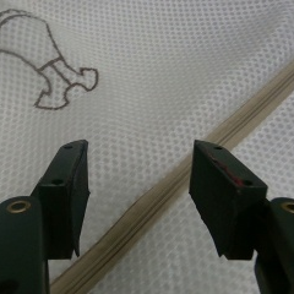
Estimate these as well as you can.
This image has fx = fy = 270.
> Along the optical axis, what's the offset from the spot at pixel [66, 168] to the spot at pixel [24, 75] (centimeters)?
9 centimeters
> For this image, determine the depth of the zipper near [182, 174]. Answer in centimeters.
16 centimeters
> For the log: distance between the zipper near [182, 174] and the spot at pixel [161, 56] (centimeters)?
10 centimeters
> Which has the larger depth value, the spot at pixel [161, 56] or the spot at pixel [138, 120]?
the spot at pixel [161, 56]
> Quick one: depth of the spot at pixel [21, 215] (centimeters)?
6 centimeters
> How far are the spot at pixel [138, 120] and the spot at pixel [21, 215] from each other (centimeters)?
12 centimeters
